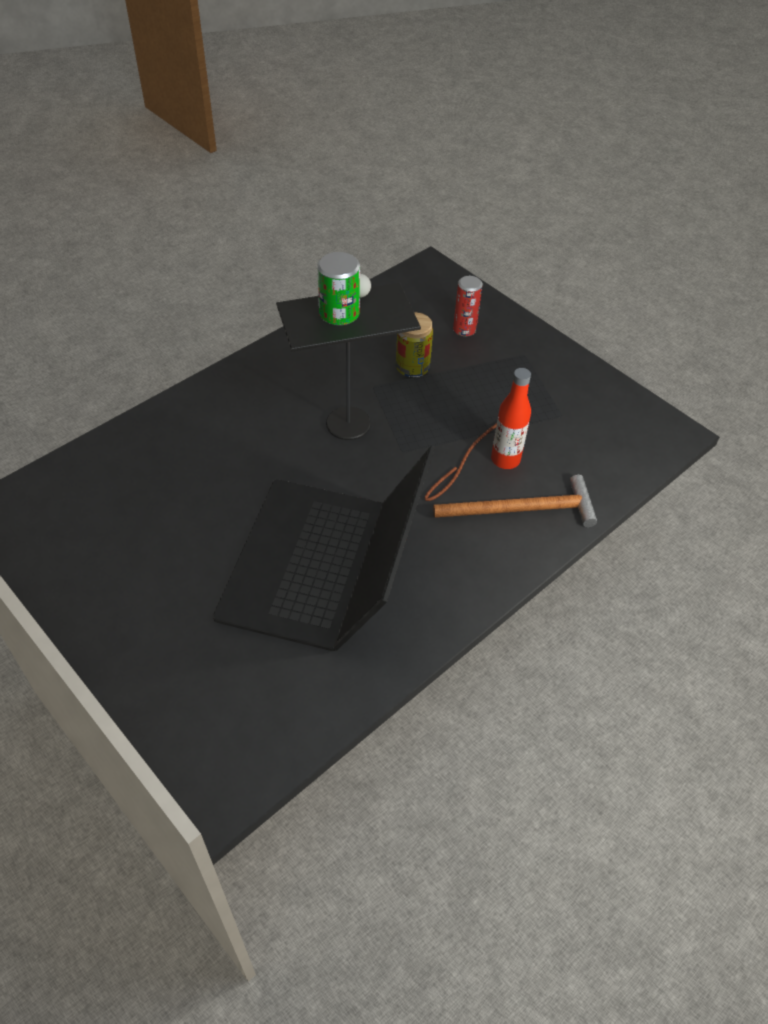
Range to the jar at (415, 349)? A rough figure will do. Roughly 189cm
From the camera's point of view, is the hammer at (527, 504) or the point at (84, 22) farther away? The point at (84, 22)
Of the point at (175, 966) and the point at (309, 586), which has the smaller depth? The point at (309, 586)
For this image, determine the depth of the bottle at (512, 423). A rough figure will do. Roughly 170cm
